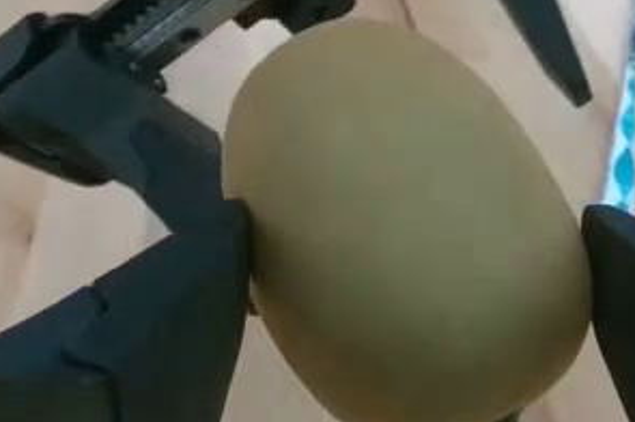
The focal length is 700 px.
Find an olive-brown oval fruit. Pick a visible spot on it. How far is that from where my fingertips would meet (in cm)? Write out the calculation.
Where the fingertips would meet: at (433, 228), depth ≈ 10.9 cm
Olive-brown oval fruit: at (420, 265), depth ≈ 8.7 cm
Forward = object depth − fingertip depth = 8.7 − 10.9 = -2.2 cm
Right of the fingertips ≈ -0.4 cm
Down from the fingertips ≈ 0.1 cm
Distance = √(forward² + right² + down²) = √((-2.2)² + (-0.4)² + 0.1²) = 2.2 cm
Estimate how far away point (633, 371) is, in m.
0.089
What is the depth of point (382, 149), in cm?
9.3
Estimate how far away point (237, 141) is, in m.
0.106
